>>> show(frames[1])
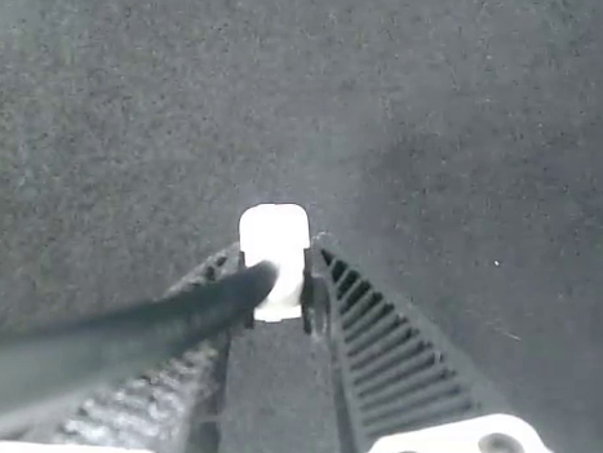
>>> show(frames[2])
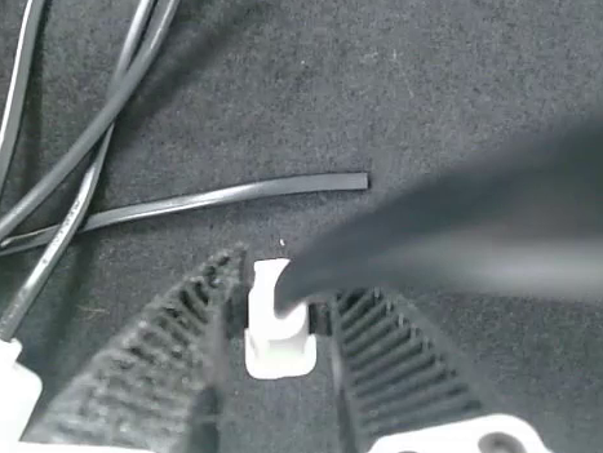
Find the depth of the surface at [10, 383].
Estimated at 15.7 centimeters.
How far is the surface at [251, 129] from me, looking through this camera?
About 16.8 centimeters from the camera.
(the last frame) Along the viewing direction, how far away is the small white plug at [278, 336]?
12.1 centimeters, roughly.
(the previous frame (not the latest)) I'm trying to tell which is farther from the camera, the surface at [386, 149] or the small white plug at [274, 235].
The surface at [386, 149].
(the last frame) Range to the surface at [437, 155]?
16.3 centimeters.
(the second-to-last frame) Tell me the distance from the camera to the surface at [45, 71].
About 19.9 centimeters from the camera.
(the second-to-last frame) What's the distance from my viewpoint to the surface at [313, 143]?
18.7 centimeters from the camera.
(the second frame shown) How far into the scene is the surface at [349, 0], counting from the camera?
About 16.6 centimeters from the camera.
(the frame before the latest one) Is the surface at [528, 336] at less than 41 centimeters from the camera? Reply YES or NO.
YES
